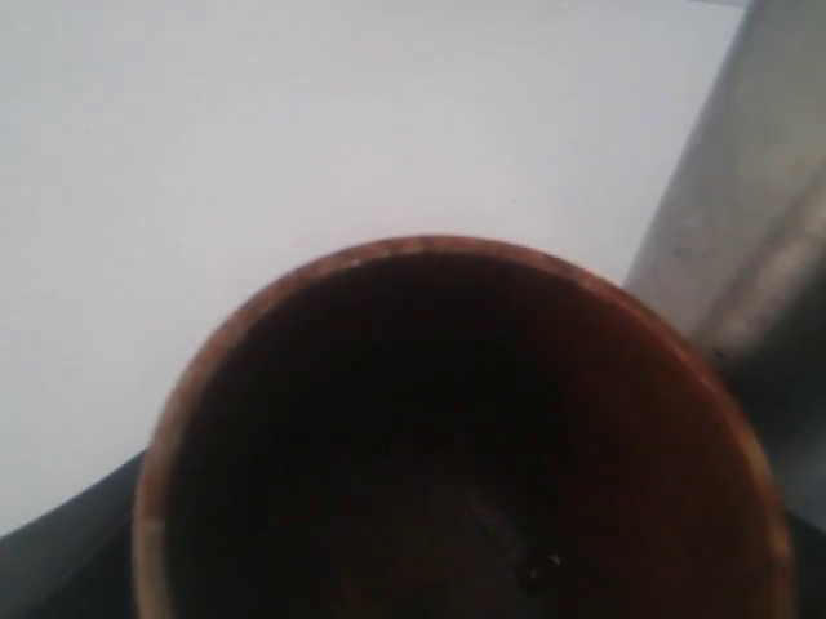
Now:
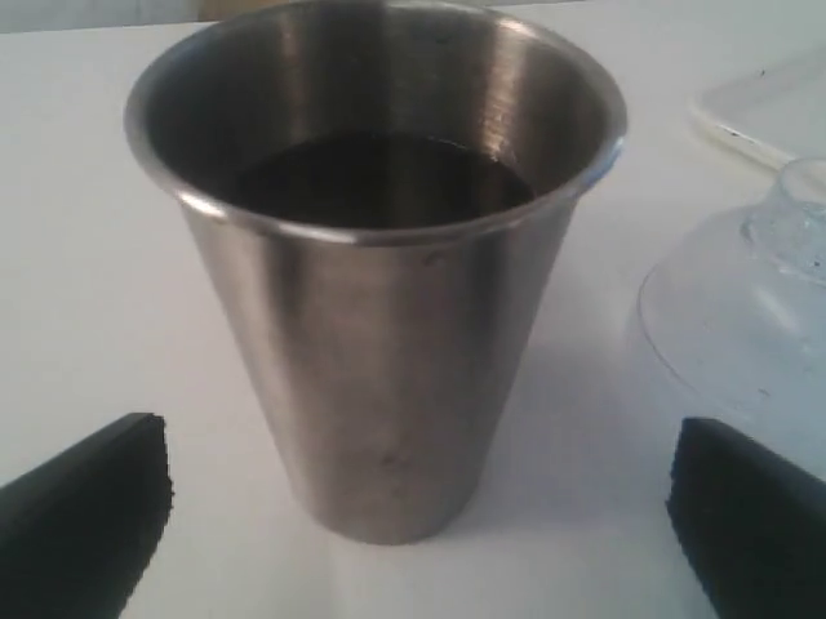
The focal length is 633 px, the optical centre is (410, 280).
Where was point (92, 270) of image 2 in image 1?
[256, 192]
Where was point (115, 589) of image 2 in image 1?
on the gripper
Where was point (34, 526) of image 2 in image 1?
on the gripper
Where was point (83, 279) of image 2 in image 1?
[248, 202]
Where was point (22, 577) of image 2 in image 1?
on the gripper
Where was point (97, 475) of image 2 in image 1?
on the gripper
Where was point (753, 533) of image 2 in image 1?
on the gripper
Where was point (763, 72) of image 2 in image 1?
out of view
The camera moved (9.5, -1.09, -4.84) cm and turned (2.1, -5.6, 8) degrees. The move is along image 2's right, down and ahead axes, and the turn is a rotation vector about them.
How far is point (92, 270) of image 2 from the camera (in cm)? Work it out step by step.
Same point in image 1: (256, 192)
Lens distortion: small
Without the rotation = (256, 192) rotated by (-2.1, 5.6, -8) degrees = (312, 234)
Disparity in x = 312 − 92 = 220 px
Pixels from centre = 312 − 410 = -98 px
Depth = (focal length × move right − pixels from centre × move ahead) / disparity = (633 × 9.5 − (-98) × (-4.84)) / 220 = (6013.5 − 474.32) / 220 = 5539.18 / 220 = 25.2 cm
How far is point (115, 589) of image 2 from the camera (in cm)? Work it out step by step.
Same point in image 1: it moves with the camera, so can't triangulate
Depth ≈ 10.1 cm
